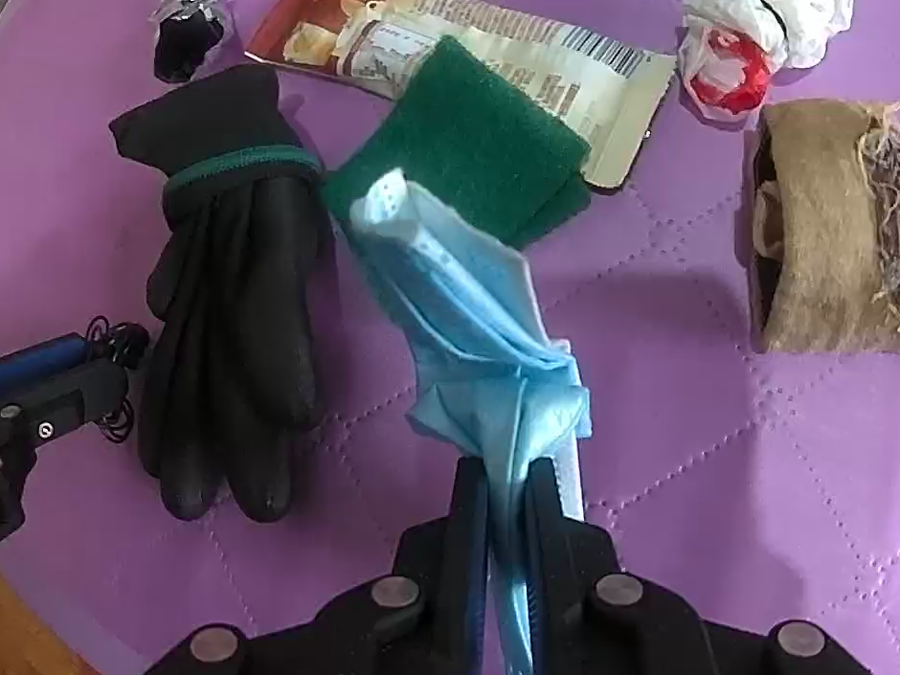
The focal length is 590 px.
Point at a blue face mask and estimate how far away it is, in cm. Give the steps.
Position in the image: (501, 392)
Opposite edges: (445, 439), (583, 387)
Span in pixels = √((583 - 445)² + (439 - 387)²) = 147 px
Real span ≈ 3.2 cm
Distance = focal length × real span / span in pixels = 590 × 3.2 / 147 = 12.8 cm
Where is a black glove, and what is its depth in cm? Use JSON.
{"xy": [229, 387], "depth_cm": 15.4}
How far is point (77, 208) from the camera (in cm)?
21.3
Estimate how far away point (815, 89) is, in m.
0.170
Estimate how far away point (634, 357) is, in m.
0.163
